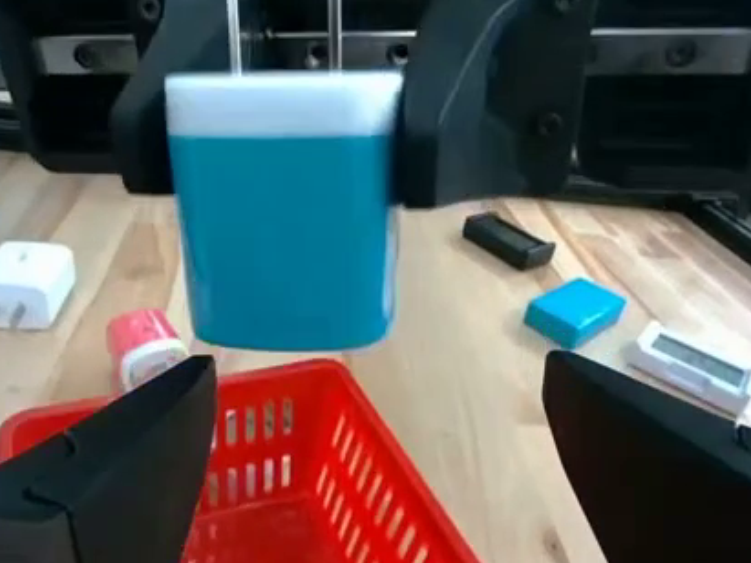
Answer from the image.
Direction in the image for moving the light-blue plug block at x=580, y=308 to the red tray at x=324, y=538? Answer up or down.

down

Which horizontal direction does the light-blue plug block at x=580, y=308 take toward the red tray at x=324, y=538 in this image, right or left?

left

To get the red tray at x=324, y=538 over to the light-blue plug block at x=580, y=308, would it have to move closer to the camera or farther from the camera?

farther

